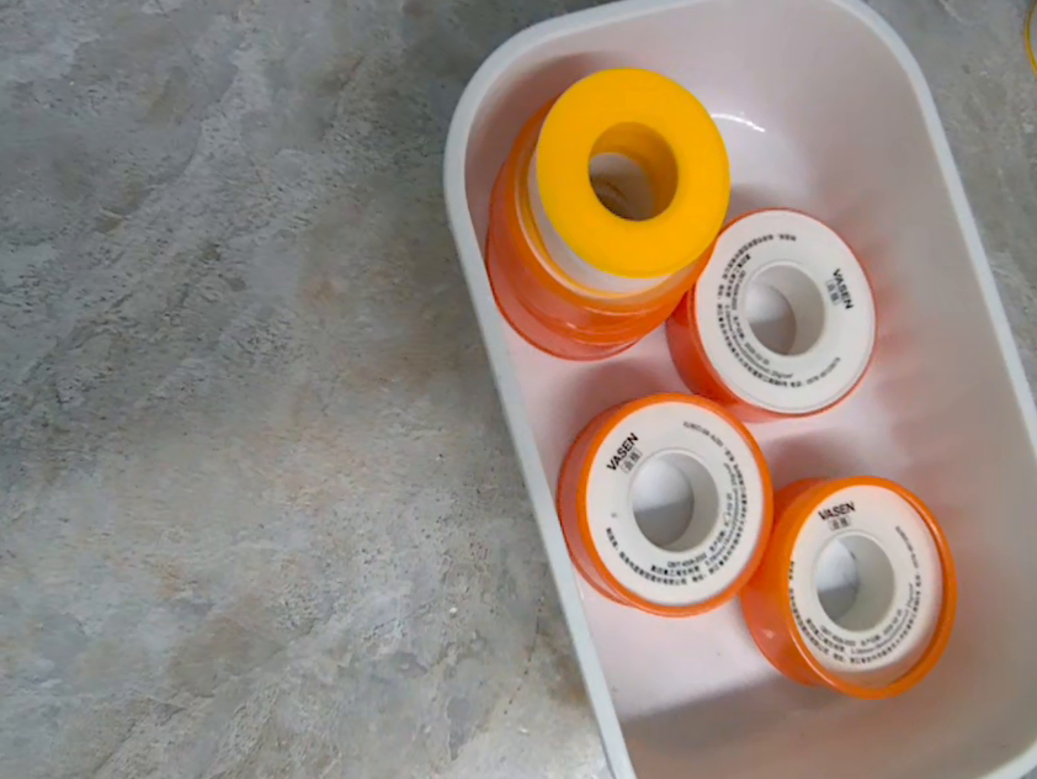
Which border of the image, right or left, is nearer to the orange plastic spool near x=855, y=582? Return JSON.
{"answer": "right"}
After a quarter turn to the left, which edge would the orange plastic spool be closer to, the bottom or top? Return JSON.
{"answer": "top"}
